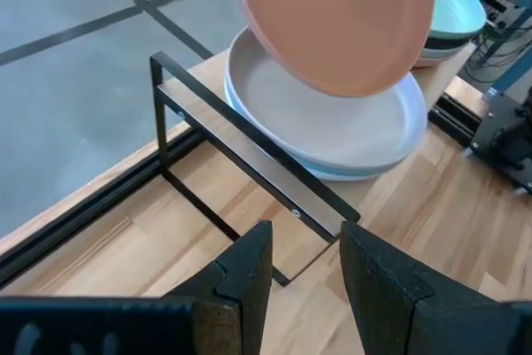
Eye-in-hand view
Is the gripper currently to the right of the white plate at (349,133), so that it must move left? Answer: No
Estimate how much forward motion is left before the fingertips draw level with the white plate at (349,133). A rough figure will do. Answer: 0.20 meters
